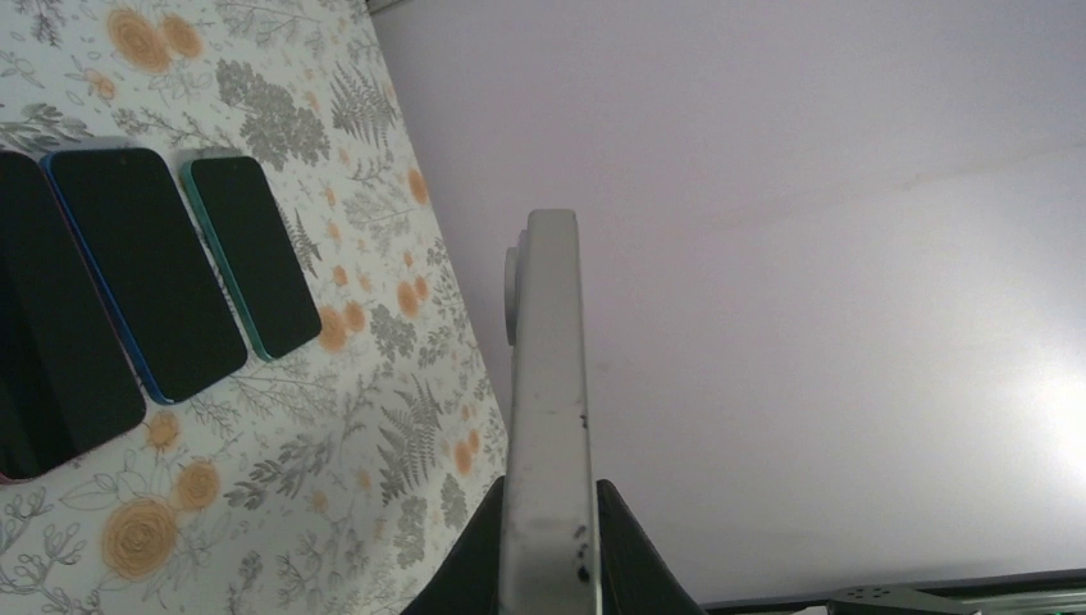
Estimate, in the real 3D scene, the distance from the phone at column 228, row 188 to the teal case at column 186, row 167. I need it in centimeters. 3 centimeters
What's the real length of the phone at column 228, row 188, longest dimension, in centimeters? 14 centimeters
